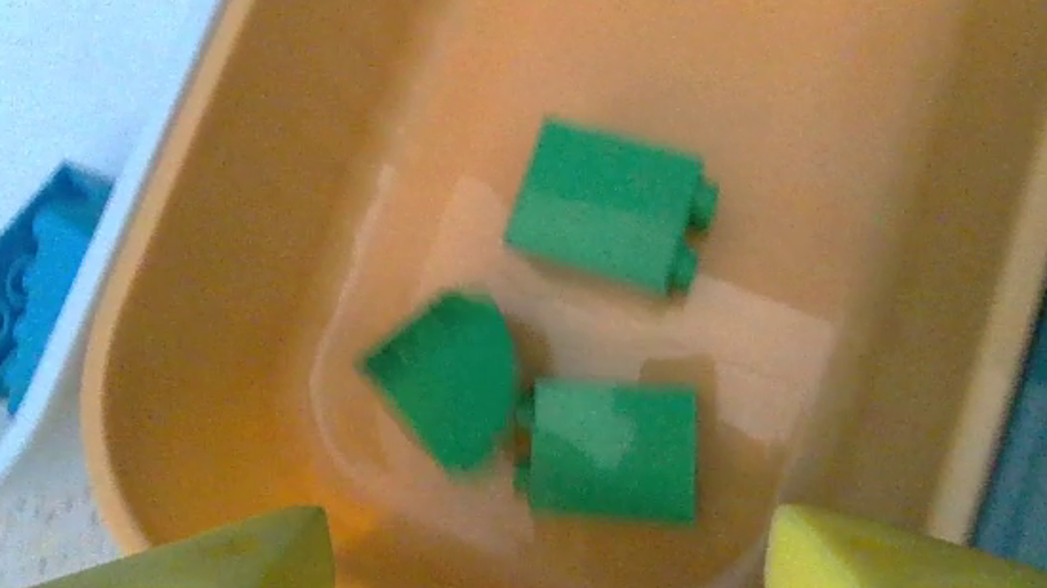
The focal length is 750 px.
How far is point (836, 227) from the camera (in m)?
0.186
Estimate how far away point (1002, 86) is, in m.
0.149
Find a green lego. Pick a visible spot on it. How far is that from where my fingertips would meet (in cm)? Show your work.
Where the fingertips would meet: at (548, 543), depth ≈ 9.3 cm
Green lego: at (608, 202), depth ≈ 16.7 cm
Forward = object depth - fingertip depth = 16.7 - 9.3 = 7.4 cm
Right of the fingertips ≈ 1.4 cm
Down from the fingertips ≈ -4.9 cm
Straight-line distance = √(forward² + right² + down²) = √(7.4² + 1.4² + (-4.9)²) = 9.0 cm
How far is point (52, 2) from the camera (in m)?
0.249
